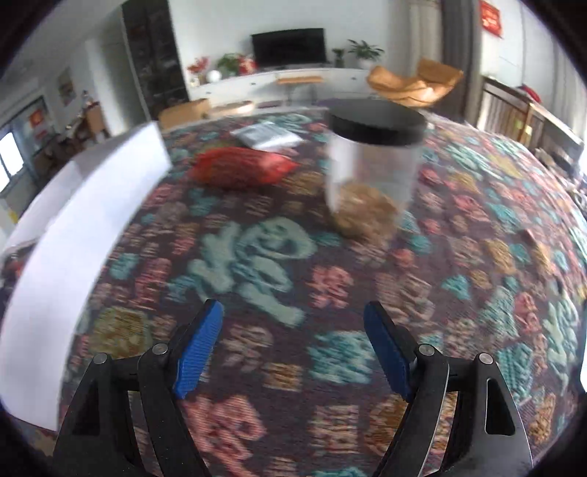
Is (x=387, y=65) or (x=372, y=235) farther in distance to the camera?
(x=387, y=65)

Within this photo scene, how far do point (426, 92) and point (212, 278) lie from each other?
76.63 inches

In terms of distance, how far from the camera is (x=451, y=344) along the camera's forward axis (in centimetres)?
12.3

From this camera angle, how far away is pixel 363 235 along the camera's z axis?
198 millimetres

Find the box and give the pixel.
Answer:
(84, 228)

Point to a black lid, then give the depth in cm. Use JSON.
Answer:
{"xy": [378, 123], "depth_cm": 12.2}

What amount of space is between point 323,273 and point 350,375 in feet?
0.273

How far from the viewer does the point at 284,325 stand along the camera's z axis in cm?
15.4

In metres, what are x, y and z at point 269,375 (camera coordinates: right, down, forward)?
(-0.014, 0.086, 0.130)

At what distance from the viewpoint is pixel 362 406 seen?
109 millimetres

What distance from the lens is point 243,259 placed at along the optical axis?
0.197m

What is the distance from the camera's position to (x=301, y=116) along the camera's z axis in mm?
433

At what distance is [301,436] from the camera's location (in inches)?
3.94

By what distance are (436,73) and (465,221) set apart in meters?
2.241

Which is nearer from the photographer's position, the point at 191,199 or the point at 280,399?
the point at 280,399

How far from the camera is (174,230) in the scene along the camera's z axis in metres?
0.231

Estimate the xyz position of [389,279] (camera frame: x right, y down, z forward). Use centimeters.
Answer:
(7.8, 2.9, 16.9)

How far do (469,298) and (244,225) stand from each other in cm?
22.2

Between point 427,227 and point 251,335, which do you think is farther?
point 427,227
